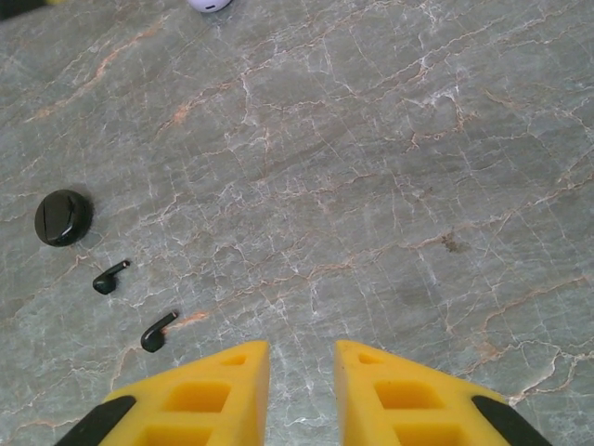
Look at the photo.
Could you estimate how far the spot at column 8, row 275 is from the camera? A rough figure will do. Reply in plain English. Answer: From the viewpoint of this photo, the spot at column 8, row 275 is 0.33 m away.
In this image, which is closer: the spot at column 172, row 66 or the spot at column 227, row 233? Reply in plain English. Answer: The spot at column 172, row 66 and the spot at column 227, row 233 differ in depth, and the closer of them is the spot at column 227, row 233.
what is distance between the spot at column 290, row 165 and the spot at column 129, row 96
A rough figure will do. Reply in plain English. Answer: The real-world distance between the spot at column 290, row 165 and the spot at column 129, row 96 is approximately 0.18 m.
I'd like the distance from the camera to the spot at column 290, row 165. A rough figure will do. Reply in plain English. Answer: The spot at column 290, row 165 appears at a camera distance of 0.27 m.
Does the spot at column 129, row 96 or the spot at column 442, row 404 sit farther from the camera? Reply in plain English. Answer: Between the spot at column 129, row 96 and the spot at column 442, row 404, the greater distance from the camera belongs to the spot at column 129, row 96.
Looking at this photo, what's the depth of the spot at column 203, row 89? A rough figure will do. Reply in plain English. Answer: The camera is separated from the spot at column 203, row 89 by 0.31 m.
